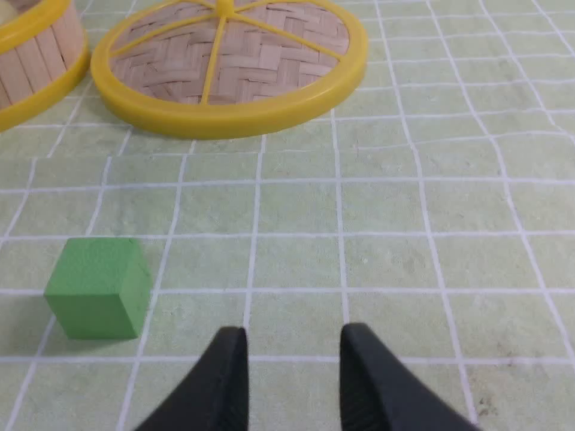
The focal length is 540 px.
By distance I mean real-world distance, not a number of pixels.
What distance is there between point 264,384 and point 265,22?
0.260 metres

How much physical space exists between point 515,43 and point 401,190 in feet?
0.674

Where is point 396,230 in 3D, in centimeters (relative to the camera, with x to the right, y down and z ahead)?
(5.4, 0.8, 27.6)

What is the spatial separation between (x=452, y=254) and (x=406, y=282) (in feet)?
0.095

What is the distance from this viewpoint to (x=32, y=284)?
0.258 m

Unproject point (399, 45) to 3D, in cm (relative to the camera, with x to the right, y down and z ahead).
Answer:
(8.7, -13.3, 43.2)

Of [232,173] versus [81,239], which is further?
[232,173]

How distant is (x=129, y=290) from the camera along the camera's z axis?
0.226m

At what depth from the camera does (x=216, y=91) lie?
0.347 m

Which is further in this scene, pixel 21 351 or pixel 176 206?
pixel 176 206

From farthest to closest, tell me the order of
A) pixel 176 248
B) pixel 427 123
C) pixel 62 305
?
pixel 427 123 > pixel 176 248 > pixel 62 305

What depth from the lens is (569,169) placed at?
30.6 centimetres

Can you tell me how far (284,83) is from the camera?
1.147 feet

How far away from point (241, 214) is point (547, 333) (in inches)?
6.00

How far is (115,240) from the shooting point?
0.238 metres

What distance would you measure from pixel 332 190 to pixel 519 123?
13.4 cm

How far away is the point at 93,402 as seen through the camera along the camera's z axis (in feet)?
0.695

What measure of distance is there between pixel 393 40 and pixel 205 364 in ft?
1.293

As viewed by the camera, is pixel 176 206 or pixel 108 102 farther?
pixel 108 102

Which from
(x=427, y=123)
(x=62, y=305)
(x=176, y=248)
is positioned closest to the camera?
(x=62, y=305)

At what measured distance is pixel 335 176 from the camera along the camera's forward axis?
0.308 metres

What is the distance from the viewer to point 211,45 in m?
0.368

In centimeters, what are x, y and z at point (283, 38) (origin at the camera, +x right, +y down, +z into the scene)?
(-0.3, -12.2, 37.4)
